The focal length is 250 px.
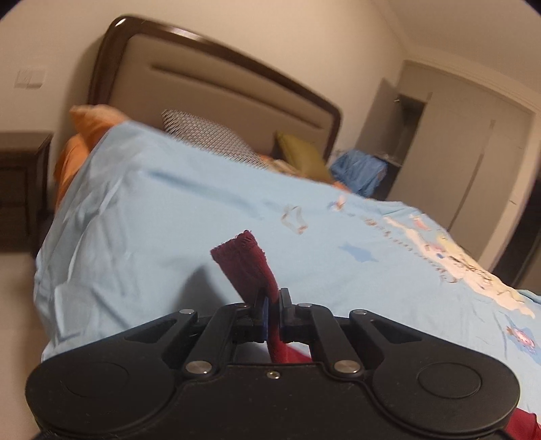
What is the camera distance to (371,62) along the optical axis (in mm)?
2035

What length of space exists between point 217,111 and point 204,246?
115.7cm

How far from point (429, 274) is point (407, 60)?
308.8 cm

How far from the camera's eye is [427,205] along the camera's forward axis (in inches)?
92.90

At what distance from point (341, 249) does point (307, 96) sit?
1.443 m

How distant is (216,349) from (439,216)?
2837mm

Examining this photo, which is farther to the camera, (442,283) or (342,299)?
(442,283)

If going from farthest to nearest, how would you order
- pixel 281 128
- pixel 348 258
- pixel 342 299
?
pixel 281 128 → pixel 348 258 → pixel 342 299

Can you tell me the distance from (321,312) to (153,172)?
0.912ft

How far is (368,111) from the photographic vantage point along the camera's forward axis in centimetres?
239.8

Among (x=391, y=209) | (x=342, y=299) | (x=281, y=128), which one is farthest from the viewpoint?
(x=281, y=128)

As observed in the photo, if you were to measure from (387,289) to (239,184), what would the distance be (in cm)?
34.7

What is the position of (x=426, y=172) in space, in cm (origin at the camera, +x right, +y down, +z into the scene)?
(165.3, -66.2, 235.4)

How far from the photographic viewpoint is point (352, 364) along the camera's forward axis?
2.39 inches

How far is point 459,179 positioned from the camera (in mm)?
2097

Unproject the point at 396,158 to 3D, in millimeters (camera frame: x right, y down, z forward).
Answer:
(1536, -951, 2847)

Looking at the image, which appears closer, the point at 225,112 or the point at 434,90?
the point at 225,112

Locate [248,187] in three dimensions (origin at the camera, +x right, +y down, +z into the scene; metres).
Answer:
(-0.050, -0.090, 0.484)

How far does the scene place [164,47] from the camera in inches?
34.24

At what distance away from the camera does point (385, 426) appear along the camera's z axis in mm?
37

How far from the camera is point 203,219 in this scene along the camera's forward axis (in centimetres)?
30.2

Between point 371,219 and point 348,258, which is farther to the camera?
point 371,219

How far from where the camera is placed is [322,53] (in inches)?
65.86
